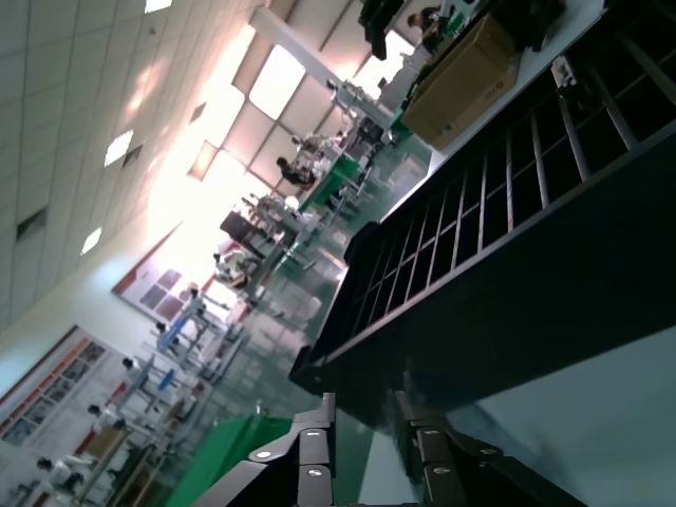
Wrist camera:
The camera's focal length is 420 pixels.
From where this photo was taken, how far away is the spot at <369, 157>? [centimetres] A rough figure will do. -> 727 centimetres
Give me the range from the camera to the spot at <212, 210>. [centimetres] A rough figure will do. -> 811 centimetres
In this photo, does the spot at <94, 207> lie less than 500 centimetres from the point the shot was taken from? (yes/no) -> no
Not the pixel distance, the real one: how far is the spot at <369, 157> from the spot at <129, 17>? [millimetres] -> 4066 millimetres
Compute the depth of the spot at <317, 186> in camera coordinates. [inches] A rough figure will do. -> 268 inches
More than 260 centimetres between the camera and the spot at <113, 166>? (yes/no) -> yes
